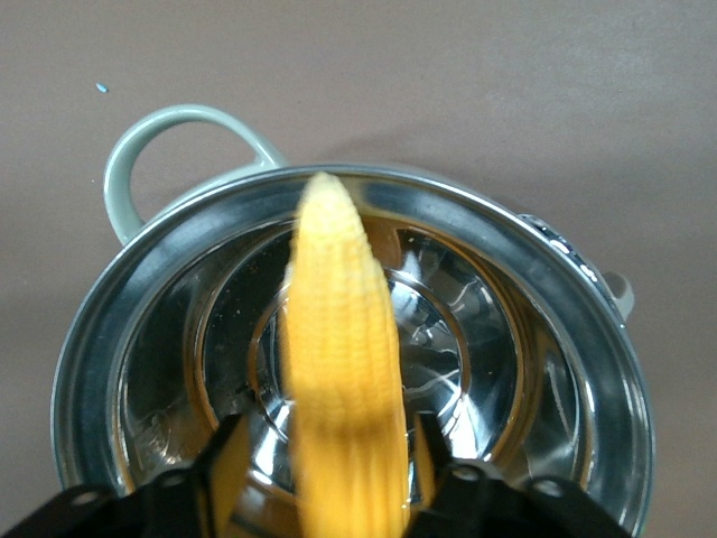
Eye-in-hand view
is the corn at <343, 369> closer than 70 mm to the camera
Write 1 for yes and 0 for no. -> 0
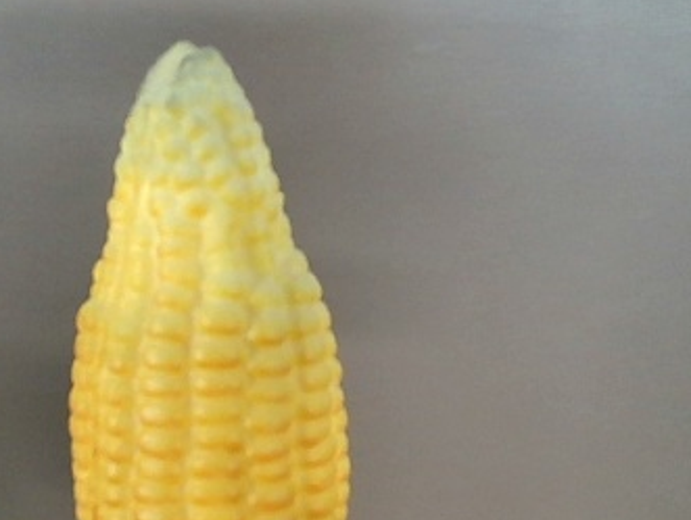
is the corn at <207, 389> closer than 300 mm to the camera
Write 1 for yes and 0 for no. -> 1
